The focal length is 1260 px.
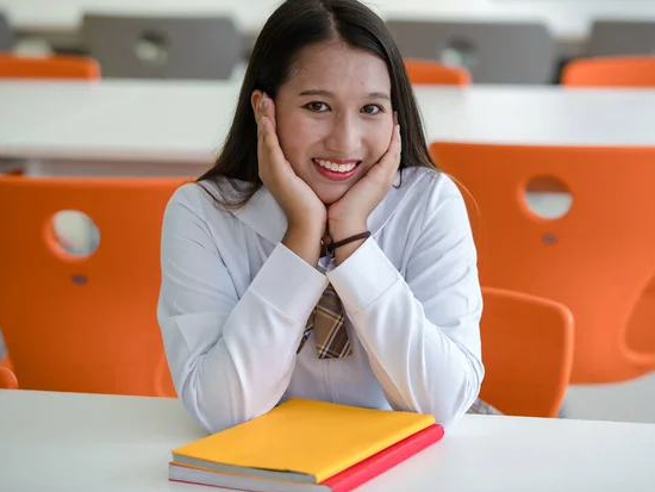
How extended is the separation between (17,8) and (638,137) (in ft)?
11.2

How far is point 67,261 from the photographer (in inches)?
86.6

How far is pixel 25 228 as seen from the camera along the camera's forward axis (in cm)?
218

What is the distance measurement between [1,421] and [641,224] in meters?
1.41

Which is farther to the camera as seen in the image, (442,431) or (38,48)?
(38,48)

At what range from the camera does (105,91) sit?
4.02 meters

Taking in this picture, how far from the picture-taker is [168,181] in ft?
7.05

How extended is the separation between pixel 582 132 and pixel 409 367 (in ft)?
6.19

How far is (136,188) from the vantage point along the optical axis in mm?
2121

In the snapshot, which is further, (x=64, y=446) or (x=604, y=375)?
(x=604, y=375)

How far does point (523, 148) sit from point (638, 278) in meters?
0.37

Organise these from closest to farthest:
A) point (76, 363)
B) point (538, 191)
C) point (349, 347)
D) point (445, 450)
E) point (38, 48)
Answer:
point (445, 450) → point (349, 347) → point (76, 363) → point (538, 191) → point (38, 48)

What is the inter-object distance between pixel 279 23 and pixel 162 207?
0.49m

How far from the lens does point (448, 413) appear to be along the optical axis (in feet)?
5.20

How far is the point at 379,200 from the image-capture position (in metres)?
1.74

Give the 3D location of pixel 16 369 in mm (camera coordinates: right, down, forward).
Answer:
(-570, 227, 2313)

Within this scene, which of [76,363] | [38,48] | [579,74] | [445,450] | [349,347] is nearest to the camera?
[445,450]

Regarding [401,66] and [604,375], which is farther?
[604,375]

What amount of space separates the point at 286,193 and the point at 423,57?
3429mm

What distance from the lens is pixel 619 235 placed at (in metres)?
2.51

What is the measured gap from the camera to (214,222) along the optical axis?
69.3 inches

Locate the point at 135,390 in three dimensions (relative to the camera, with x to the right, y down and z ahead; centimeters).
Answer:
(-35, 26, 231)

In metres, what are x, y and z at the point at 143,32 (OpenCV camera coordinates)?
(-0.74, -0.86, 5.10)
